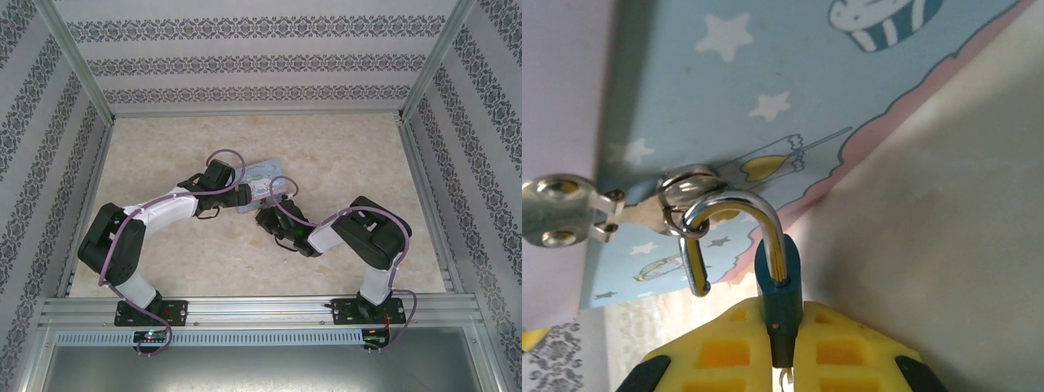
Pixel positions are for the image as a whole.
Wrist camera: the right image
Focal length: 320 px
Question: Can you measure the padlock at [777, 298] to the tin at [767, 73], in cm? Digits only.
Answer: 4.9

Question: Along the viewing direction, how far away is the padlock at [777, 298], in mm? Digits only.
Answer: 74

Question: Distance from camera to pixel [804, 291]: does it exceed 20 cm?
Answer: No

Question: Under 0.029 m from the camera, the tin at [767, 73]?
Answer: No

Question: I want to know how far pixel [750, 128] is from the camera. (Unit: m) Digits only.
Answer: 0.058

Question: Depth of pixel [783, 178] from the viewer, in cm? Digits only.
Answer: 7.7

